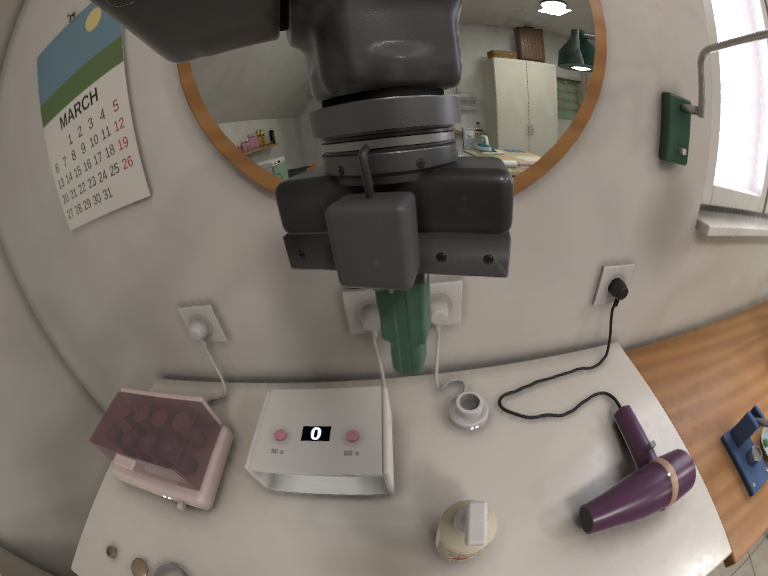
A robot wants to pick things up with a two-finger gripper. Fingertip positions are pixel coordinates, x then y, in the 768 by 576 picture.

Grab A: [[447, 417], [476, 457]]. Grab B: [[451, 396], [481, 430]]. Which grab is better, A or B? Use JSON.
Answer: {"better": "B", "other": "slips"}

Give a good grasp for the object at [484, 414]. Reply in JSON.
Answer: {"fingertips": [[441, 410], [493, 417]]}

